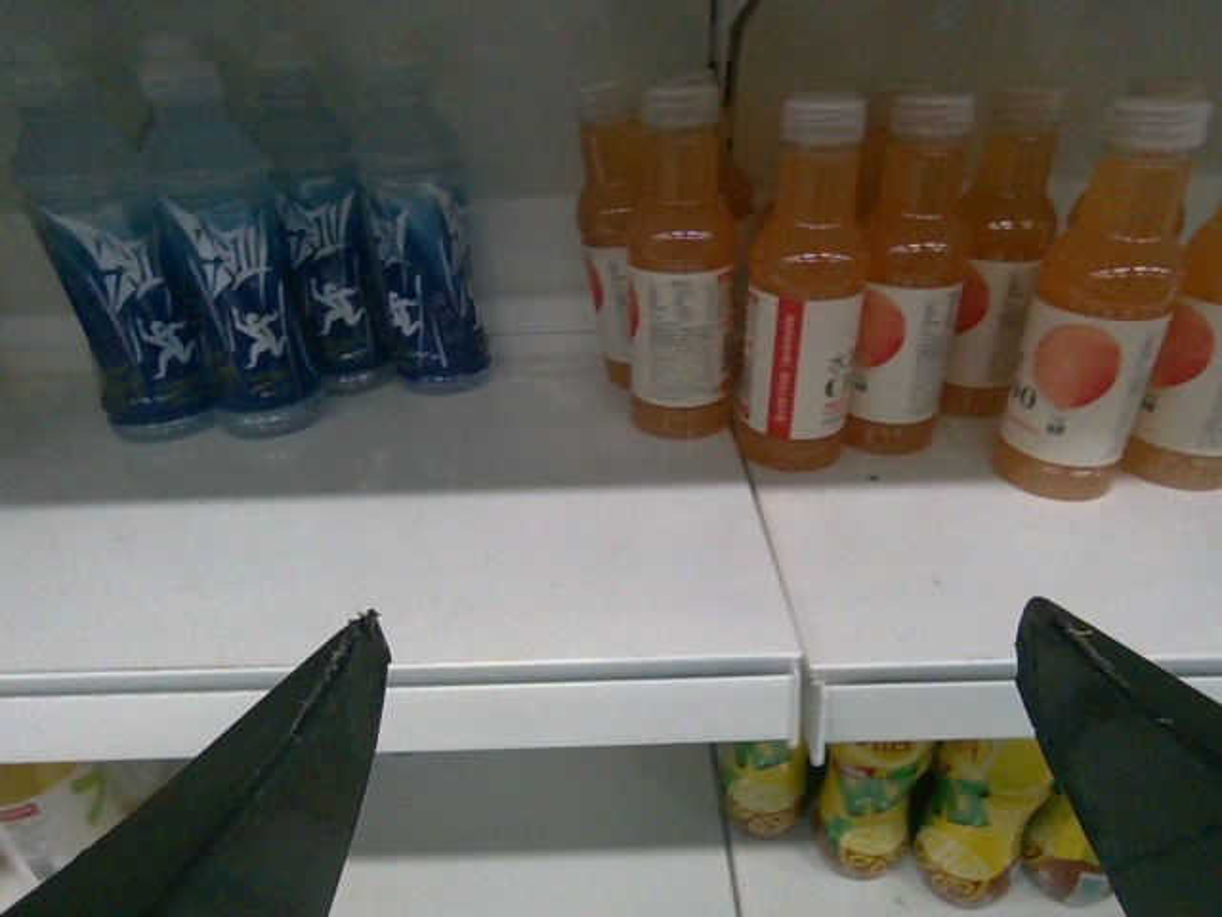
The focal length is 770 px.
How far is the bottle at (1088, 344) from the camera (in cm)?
36.6
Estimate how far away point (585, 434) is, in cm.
48.0
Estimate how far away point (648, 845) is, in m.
0.554
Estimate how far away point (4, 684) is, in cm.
30.9
